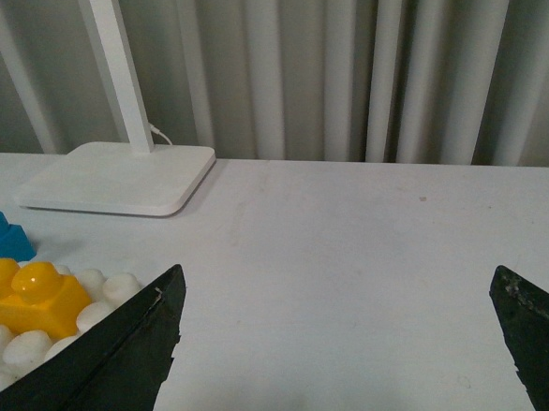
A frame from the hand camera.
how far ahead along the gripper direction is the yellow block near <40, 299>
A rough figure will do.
10 cm
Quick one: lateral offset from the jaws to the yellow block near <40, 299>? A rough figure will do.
left 18 cm
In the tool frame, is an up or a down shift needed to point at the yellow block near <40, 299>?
down
